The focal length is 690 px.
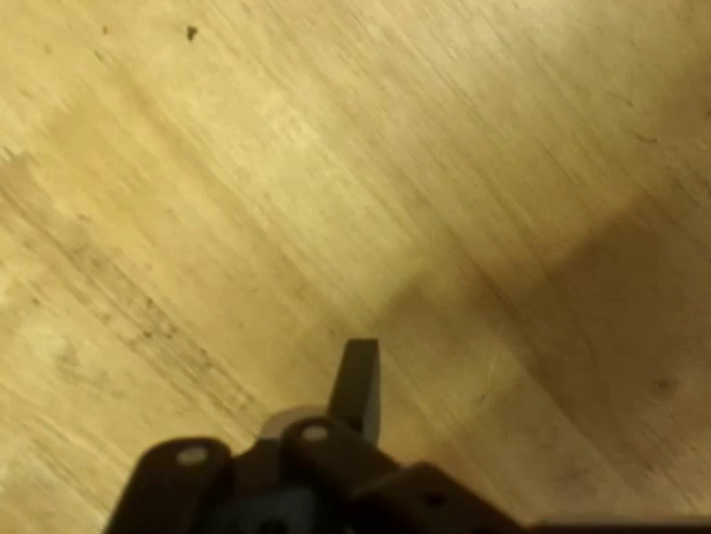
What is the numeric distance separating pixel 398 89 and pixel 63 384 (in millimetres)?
160

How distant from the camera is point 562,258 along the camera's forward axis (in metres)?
0.230

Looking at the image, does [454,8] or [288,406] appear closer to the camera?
[454,8]

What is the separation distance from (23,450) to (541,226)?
0.205 m

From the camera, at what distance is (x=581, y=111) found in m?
0.221

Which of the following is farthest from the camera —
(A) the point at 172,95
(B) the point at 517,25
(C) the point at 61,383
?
(C) the point at 61,383

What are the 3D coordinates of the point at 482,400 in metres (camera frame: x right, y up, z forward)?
(0.045, -0.048, 0.242)

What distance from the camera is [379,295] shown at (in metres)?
0.241

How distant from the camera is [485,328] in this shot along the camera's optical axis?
0.238 metres

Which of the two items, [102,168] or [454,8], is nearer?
[454,8]

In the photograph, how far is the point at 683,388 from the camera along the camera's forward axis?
231 millimetres

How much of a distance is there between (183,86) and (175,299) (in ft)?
0.239

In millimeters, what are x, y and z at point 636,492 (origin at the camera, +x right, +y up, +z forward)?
(102, -82, 240)

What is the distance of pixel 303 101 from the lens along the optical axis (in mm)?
233

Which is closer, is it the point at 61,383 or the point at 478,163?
the point at 478,163

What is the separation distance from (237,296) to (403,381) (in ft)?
0.215

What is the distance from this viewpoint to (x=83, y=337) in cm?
25.8

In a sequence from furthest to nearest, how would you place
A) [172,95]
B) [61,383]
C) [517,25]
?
[61,383]
[172,95]
[517,25]

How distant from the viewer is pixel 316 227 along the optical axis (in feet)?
0.787

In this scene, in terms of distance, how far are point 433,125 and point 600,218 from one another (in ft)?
0.212

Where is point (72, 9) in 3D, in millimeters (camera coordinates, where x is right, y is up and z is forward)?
(-91, 84, 238)

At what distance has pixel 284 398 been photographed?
25.2 centimetres

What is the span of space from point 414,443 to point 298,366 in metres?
0.050
